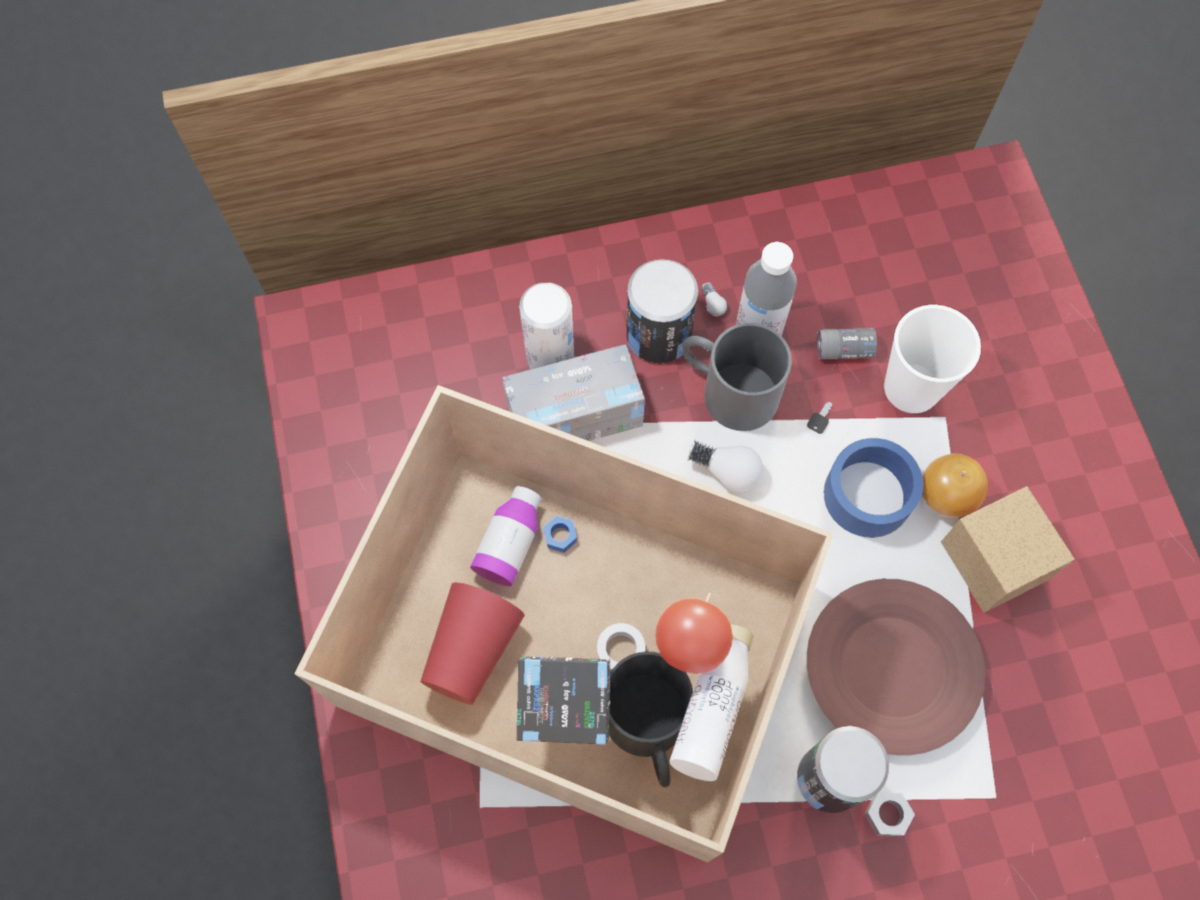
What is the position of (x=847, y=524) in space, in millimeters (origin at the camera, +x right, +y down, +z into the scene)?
(260, 78, 1265)

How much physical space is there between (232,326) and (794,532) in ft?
4.804

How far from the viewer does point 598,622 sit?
1.244 m

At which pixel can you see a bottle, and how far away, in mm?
[769,289], 1239 mm

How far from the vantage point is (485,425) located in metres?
1.195

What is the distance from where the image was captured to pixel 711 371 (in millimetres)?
1258

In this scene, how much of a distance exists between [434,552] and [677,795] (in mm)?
353

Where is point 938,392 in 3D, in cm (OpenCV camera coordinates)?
(35.5, -6.0, 126.1)

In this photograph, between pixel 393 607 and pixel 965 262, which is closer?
pixel 393 607

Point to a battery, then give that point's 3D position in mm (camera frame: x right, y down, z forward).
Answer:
(846, 343), at (272, -118, 1328)

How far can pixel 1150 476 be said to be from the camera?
4.274 ft

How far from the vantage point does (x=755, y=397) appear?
4.066 ft

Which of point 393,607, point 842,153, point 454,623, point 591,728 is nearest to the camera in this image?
point 591,728

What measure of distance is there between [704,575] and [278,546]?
1077 mm

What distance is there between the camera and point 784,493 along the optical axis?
1298 mm

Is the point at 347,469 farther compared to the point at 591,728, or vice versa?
the point at 347,469

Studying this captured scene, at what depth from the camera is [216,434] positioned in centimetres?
218.1

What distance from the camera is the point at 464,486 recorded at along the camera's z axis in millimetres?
1300

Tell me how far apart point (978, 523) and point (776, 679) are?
0.294 meters
